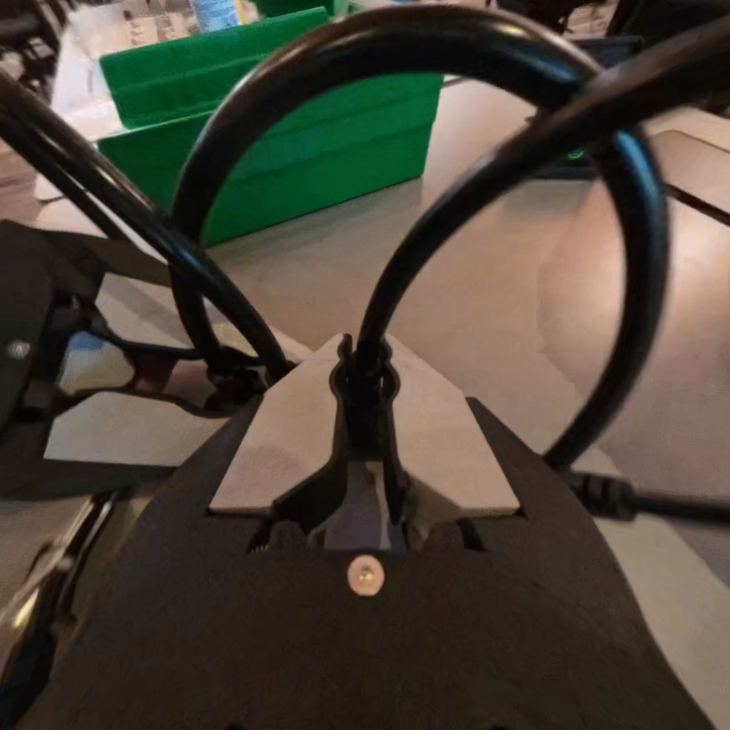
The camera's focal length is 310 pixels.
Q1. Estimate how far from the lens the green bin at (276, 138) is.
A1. Somewhere near 25cm.

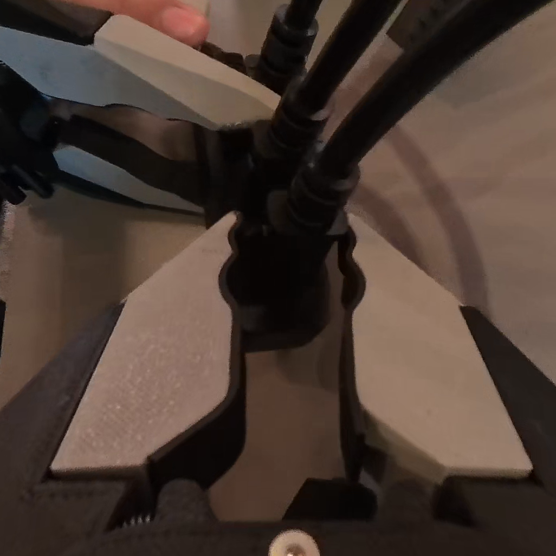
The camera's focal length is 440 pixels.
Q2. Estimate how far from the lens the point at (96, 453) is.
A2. Somewhere near 7cm.

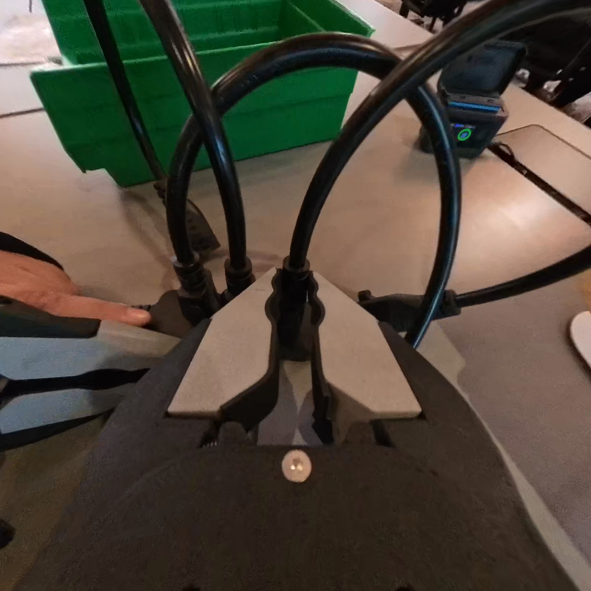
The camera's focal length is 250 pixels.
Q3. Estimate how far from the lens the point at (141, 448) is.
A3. Somewhere near 6cm.

